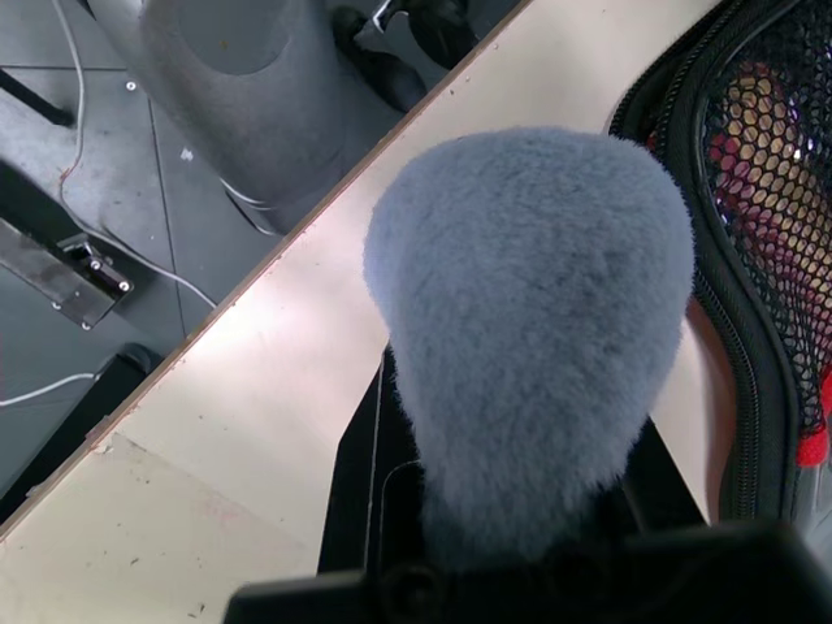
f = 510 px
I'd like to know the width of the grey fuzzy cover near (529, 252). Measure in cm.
3.6 centimetres wide.
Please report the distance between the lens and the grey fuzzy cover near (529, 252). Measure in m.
Approximately 0.057 metres.
